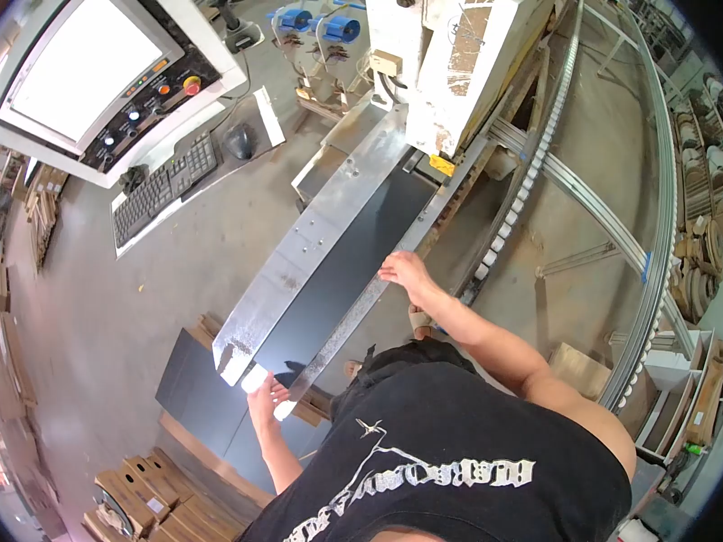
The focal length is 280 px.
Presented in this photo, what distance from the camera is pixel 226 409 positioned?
3.914 ft

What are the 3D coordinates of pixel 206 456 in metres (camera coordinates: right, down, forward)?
(-0.964, 1.179, 1.257)

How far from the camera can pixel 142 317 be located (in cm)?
166.1

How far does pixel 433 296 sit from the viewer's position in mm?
455

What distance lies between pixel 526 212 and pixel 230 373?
67.26 inches

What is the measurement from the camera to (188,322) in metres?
1.60

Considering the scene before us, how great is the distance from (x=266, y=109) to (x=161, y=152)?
1.143ft

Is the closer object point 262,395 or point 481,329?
point 481,329

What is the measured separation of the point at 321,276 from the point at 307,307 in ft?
0.25

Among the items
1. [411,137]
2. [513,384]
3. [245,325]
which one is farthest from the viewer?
[245,325]

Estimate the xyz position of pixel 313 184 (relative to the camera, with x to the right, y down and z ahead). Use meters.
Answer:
(-0.178, -0.326, 1.003)

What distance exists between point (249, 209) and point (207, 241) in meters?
0.38

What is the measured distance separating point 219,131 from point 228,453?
159.6 cm

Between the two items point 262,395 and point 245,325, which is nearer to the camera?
point 262,395

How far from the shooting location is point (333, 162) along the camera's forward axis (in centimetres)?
100.3

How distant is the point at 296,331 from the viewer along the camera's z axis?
1.952 feet

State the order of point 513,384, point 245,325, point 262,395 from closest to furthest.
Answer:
point 513,384 → point 262,395 → point 245,325

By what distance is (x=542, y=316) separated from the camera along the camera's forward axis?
136.7 cm

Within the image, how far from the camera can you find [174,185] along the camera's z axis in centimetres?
56.3

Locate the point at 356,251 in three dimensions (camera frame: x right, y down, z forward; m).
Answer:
(-0.011, -0.043, 0.610)

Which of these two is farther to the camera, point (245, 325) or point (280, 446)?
point (245, 325)

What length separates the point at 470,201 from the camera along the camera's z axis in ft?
5.30

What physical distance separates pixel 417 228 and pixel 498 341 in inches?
12.30
